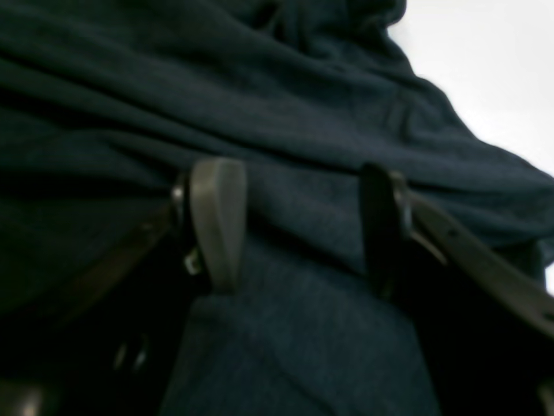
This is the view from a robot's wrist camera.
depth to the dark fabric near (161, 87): 17.1 centimeters
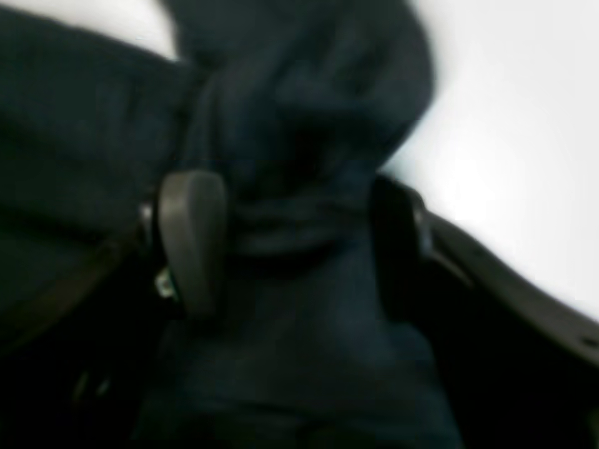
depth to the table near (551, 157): 15.1 centimeters
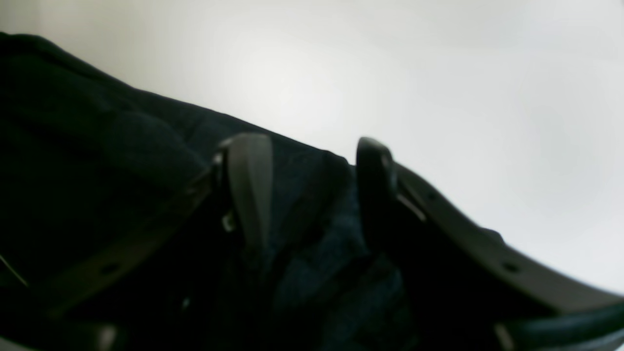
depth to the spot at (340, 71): 21.4 centimeters
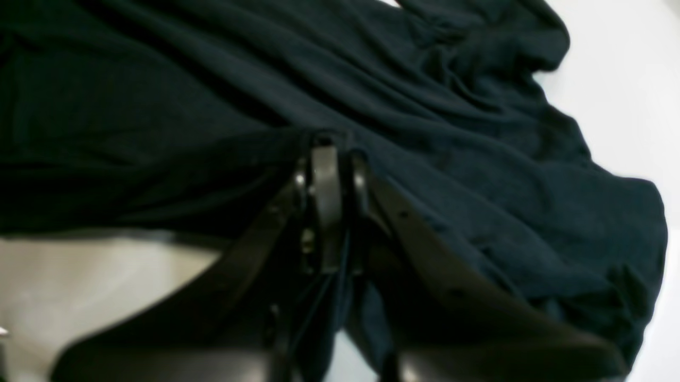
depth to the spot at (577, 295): 19.9 centimeters
